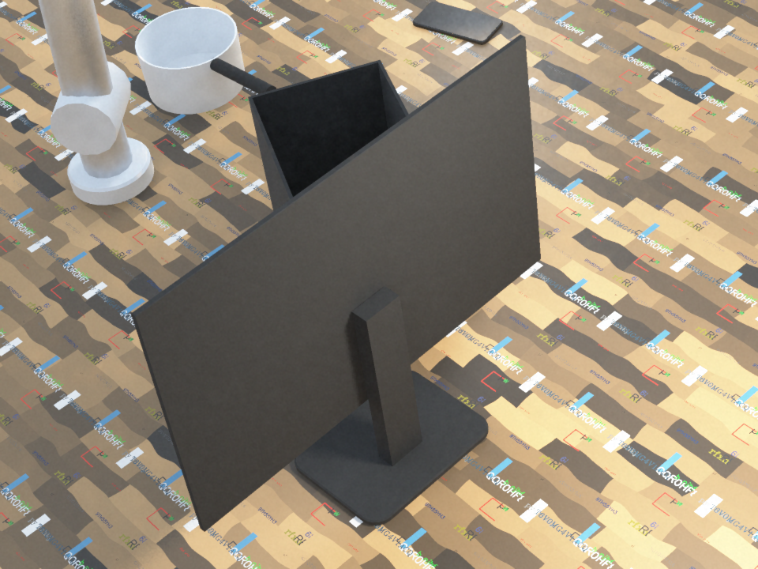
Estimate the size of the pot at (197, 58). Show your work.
Real size ≈ 16.4 cm
Opposite edges: (144, 76), (239, 45)
Apparent size = √((239 − 144)² + (76 − 45)²) = 100 px
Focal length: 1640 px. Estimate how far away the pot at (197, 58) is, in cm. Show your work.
Distance from the camera = focal length × real size / apparent size = 1640 × 16.4 / 100 = 269.0 cm
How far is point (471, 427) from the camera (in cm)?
214.4
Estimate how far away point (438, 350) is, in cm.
226.1
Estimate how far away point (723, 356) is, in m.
2.191
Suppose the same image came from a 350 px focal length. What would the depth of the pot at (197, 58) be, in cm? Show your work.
Distance from the camera = focal length × real size / apparent size = 350 × 16.4 / 100 = 57.4 cm
